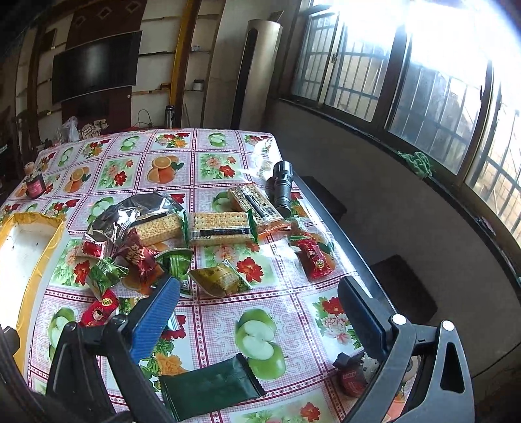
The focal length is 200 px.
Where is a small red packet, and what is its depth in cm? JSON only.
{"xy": [315, 265], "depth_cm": 27.2}
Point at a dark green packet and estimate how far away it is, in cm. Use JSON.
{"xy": [225, 384], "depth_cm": 13.9}
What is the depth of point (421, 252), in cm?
67.0
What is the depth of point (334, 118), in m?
1.18
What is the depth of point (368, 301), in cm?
7.8
